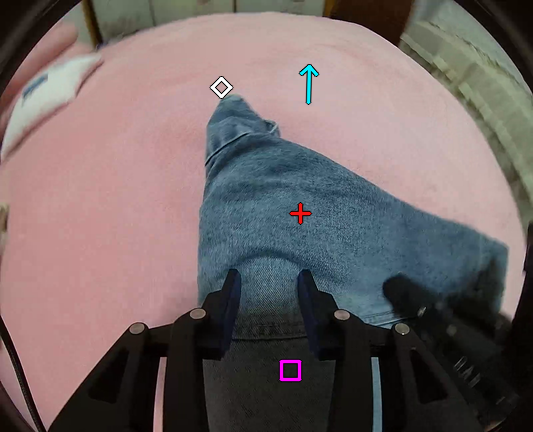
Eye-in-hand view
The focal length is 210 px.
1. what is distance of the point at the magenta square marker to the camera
Approx. 0.089 m
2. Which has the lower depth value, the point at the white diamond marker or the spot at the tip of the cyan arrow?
The point at the white diamond marker
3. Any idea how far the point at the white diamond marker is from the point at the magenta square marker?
Approx. 0.308 m
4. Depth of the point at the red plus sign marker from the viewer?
Approx. 0.115 m
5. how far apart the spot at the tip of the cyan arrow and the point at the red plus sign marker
Approx. 0.310 m
